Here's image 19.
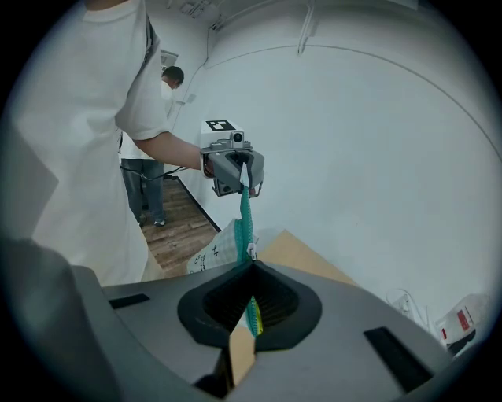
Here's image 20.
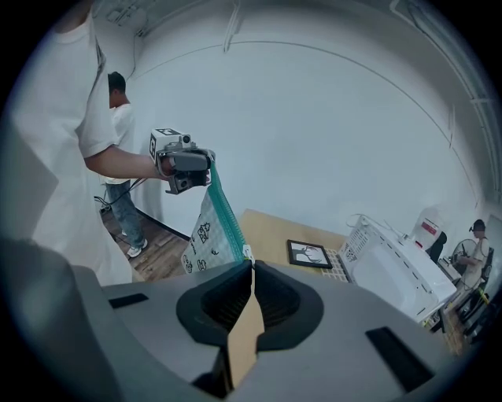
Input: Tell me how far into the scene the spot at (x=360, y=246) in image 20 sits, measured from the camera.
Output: 0.369 metres
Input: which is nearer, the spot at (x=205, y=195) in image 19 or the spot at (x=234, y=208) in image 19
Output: the spot at (x=234, y=208) in image 19
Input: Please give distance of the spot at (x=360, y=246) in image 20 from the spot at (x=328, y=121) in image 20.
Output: 0.815 metres
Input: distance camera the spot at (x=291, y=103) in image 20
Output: 0.680 metres
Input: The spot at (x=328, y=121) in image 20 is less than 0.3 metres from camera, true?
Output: no
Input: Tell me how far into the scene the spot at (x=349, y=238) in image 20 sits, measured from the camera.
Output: 0.460 metres
